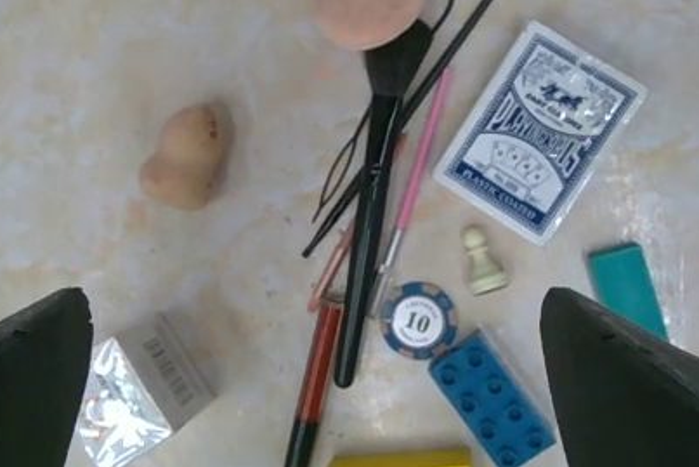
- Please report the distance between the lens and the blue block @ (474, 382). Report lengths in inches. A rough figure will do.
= 15
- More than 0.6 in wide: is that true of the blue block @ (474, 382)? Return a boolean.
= true
